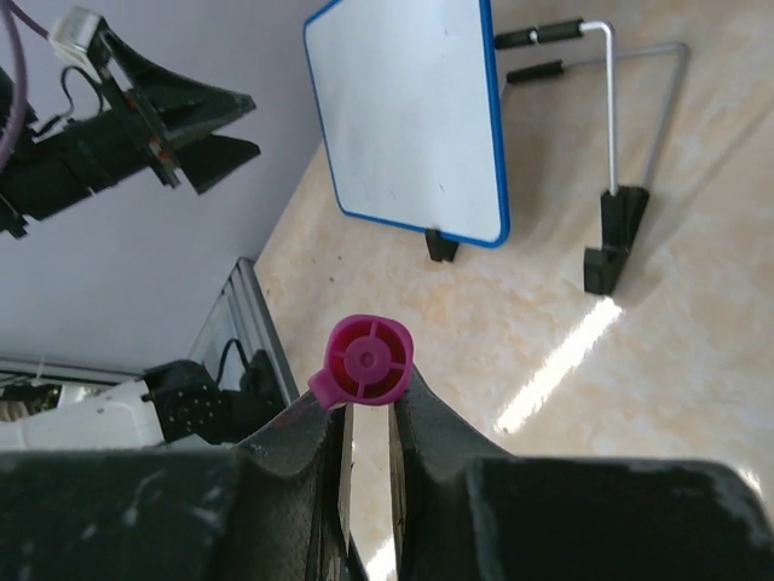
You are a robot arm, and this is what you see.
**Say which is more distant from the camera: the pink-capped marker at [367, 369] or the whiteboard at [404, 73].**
The whiteboard

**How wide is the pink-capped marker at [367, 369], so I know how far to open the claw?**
~1.7 cm

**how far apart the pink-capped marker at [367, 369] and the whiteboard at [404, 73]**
~33.9 cm

